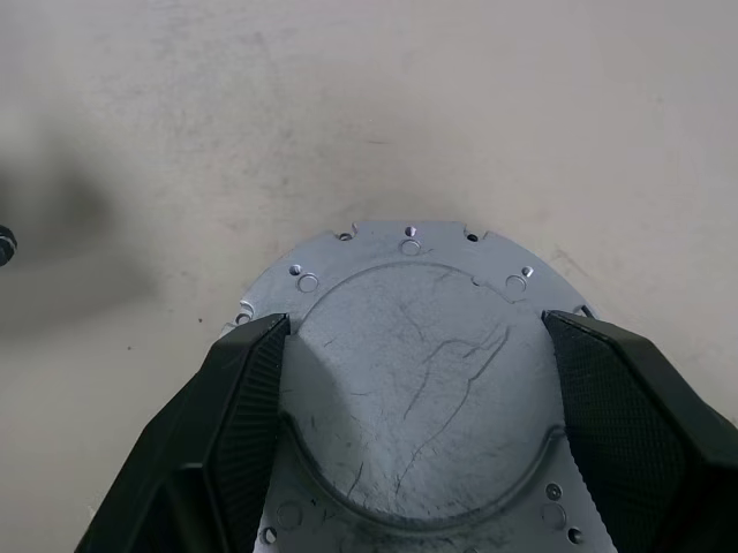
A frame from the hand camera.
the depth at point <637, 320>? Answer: Around 13.6 centimeters.
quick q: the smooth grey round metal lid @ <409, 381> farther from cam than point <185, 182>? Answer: no
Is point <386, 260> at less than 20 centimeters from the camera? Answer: yes
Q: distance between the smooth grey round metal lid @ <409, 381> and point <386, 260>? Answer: Somewhere around 2.9 centimeters.
